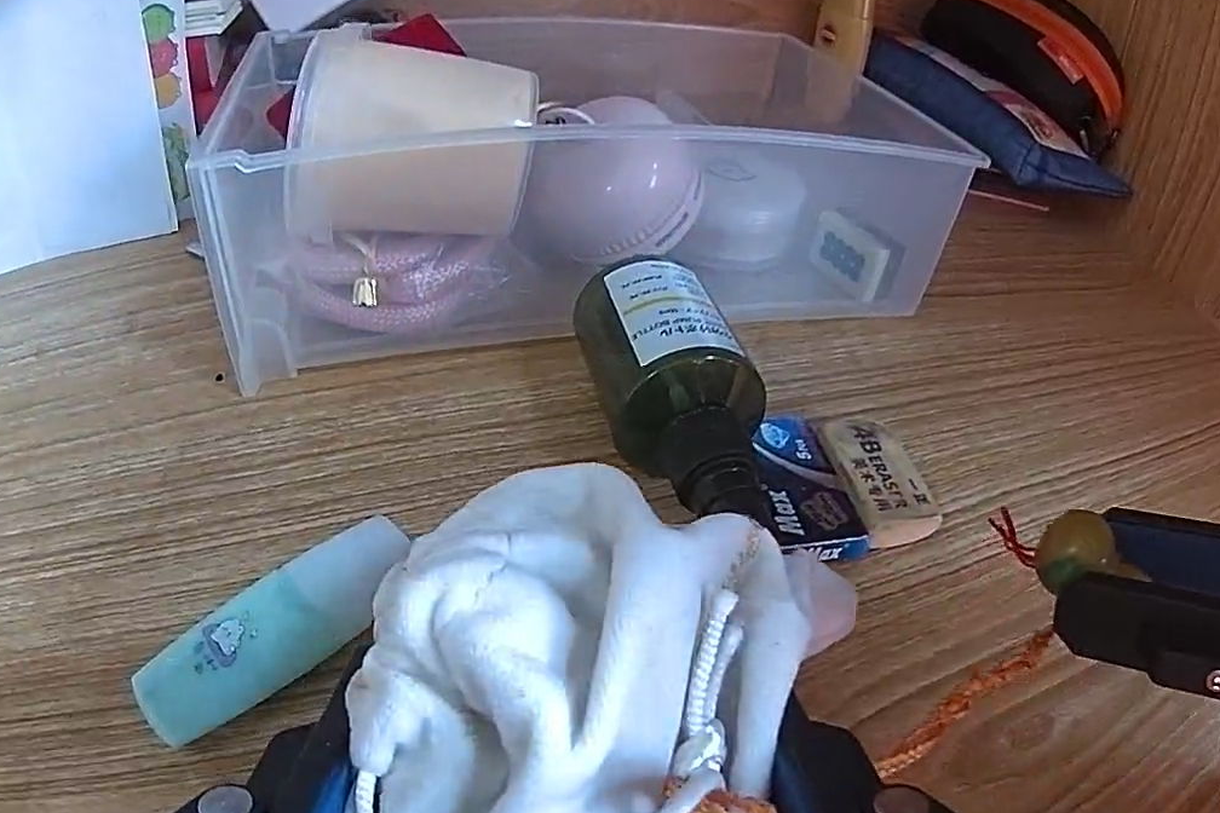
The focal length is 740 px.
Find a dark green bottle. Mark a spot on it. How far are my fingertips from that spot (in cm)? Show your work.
Where the fingertips would meet: pixel (565, 667), depth ≈ 13.1 cm
Dark green bottle: pixel (683, 398), depth ≈ 17.5 cm
Ahead = object depth - fingertip depth = 17.5 - 13.1 = 4.4 cm
Right of the fingertips ≈ 2.8 cm
Down from the fingertips ≈ -5.3 cm
Distance = sqrt(ahead^2 + right^2 + down^2) = sqrt(4.4^2 + 2.8^2 + (-5.3)^2) = 7.4 cm
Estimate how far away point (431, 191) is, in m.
0.19
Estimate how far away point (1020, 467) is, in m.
0.21
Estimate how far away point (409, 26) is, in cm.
24.8
